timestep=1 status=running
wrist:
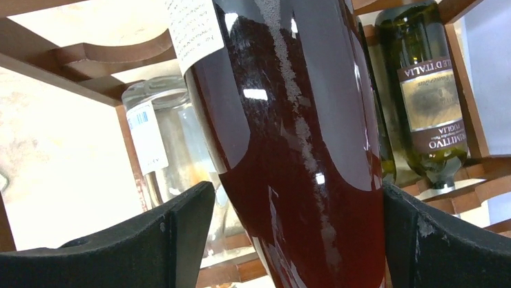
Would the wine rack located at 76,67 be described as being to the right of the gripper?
No

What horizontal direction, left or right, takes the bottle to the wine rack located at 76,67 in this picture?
Left

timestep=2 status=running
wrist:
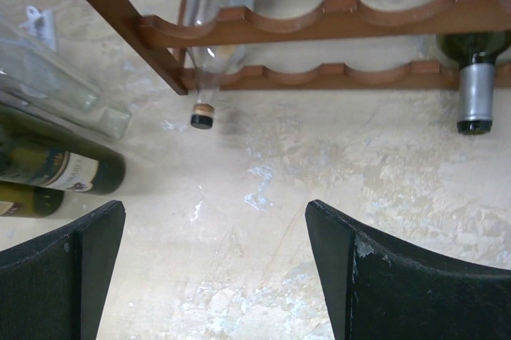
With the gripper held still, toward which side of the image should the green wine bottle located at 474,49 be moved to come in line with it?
Left

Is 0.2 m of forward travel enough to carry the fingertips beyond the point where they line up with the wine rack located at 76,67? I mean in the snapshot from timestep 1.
Yes

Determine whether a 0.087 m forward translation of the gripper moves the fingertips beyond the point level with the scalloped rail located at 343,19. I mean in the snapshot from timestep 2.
No

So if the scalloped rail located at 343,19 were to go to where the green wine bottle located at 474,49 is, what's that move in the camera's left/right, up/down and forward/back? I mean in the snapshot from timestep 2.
Right by 0.157 m, down by 0.004 m and forward by 0.051 m

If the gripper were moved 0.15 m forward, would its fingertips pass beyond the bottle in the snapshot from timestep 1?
No

